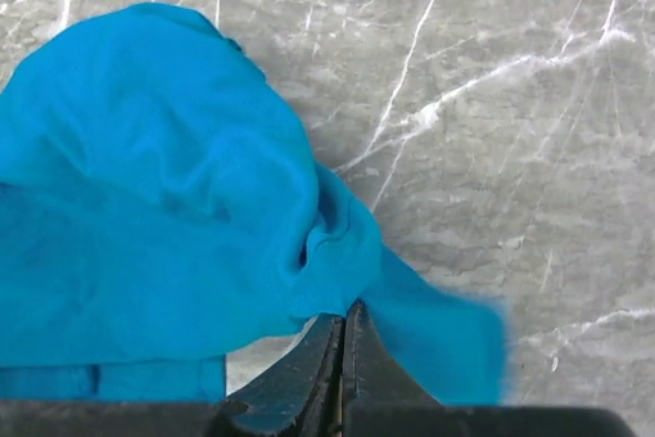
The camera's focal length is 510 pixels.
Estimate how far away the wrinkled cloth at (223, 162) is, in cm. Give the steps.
Actual span ≈ 20.6 cm
Endpoints: (223, 36), (224, 370)
Apparent span = √((224 − 223)² + (370 − 36)²) = 334 px
Depth = focal length × actual span / apparent span = 510 × 20.6 / 334 = 31.5 cm
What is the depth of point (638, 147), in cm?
33.9
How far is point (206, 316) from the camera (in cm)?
30.8
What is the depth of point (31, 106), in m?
0.29
